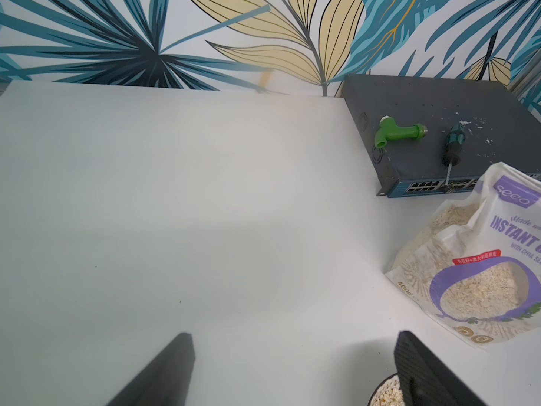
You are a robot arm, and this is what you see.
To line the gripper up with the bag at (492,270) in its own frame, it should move 8.0 inches right and 3.3 inches down.
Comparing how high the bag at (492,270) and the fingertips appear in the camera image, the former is higher.
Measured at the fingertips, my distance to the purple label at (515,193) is 9.2 inches.
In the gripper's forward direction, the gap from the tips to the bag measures 5.2 inches.
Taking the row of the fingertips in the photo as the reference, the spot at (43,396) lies below it.
